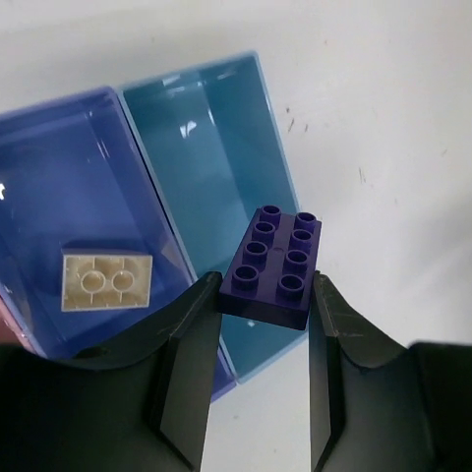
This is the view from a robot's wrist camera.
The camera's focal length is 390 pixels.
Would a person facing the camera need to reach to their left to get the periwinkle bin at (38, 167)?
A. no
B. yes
A

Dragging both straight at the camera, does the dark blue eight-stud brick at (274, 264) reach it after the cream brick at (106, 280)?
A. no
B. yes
A

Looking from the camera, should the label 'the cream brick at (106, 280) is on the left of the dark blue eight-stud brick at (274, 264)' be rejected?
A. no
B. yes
A

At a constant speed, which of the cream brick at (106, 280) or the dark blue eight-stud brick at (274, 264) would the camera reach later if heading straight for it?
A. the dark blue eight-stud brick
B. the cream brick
B

